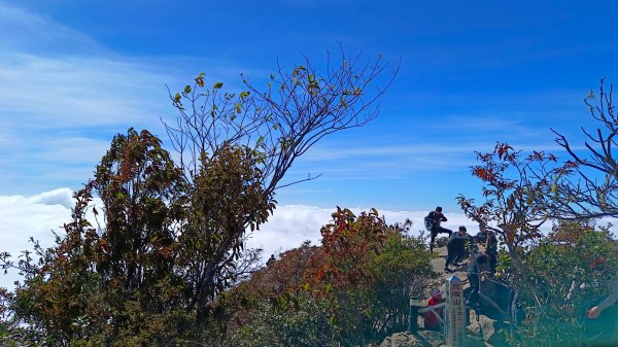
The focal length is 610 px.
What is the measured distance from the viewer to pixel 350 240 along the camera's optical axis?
7.17 m

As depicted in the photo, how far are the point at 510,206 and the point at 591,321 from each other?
4025 mm

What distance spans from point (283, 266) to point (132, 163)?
569 centimetres

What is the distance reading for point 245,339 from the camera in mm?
8594

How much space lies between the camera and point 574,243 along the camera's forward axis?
9.28m

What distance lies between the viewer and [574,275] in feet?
29.0

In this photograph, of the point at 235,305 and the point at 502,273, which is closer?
the point at 235,305

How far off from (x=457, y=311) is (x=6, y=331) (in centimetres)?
445

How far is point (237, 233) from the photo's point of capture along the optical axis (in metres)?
6.24

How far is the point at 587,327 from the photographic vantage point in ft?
29.9

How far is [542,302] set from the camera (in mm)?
8195

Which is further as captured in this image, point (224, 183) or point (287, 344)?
point (287, 344)

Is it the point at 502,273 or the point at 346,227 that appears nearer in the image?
the point at 346,227

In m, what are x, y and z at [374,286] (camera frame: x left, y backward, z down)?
(-1.09, -10.16, 1.89)

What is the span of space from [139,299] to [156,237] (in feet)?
2.02

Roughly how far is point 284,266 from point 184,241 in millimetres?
5281

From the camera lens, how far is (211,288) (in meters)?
6.37

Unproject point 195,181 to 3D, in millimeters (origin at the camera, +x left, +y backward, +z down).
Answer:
(1162, -6230, 84)

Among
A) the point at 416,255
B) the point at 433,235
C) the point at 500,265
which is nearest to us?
the point at 500,265

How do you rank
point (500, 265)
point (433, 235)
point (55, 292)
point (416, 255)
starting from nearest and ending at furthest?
point (55, 292)
point (500, 265)
point (416, 255)
point (433, 235)

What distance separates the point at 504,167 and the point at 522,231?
28.9 inches

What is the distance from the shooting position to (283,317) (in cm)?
952
